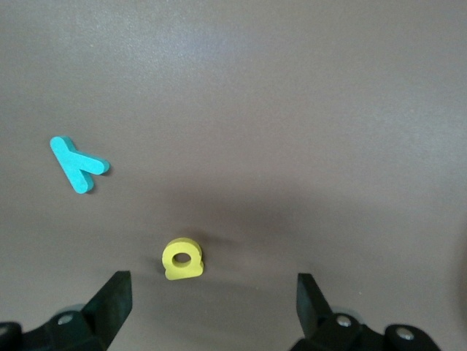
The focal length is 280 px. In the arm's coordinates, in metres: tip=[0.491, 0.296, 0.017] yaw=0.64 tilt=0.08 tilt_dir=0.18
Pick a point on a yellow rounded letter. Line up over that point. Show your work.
Yellow rounded letter: pixel (183, 260)
Going straight down, the gripper lands at: (216, 260)
Offset right in the image ~ -0.021 m
Offset up in the image ~ 0.002 m
Image right, in the arm's axes = (cos(yaw), sin(yaw)) = (cos(0.64), sin(0.64)) = (0.802, 0.597)
Image up, in the arm's axes = (-sin(yaw), cos(yaw)) = (-0.597, 0.802)
Move = offset right * image right + offset up * image up = -0.021 * (0.802, 0.597) + 0.002 * (-0.597, 0.802) = (-0.018, -0.011) m
Target = tip + move = (0.491, 0.296) + (-0.018, -0.011) = (0.473, 0.285) m
Length of the move = sqrt((-0.018)**2 + (-0.011)**2) = 0.021 m
Lined up before moving (within 0.02 m)? 0.021 >= 0.02, so no
